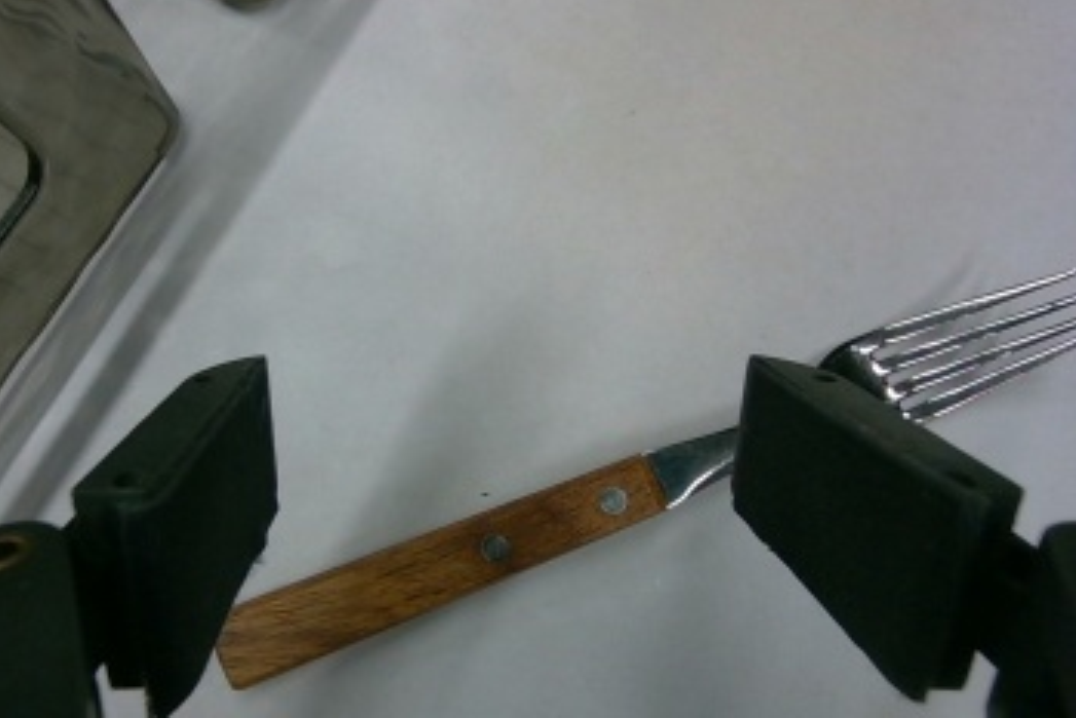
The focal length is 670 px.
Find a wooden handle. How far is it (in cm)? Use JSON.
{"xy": [303, 620], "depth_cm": 13.7}
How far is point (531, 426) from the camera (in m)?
0.156
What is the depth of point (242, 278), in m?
0.163
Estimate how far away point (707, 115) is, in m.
0.174
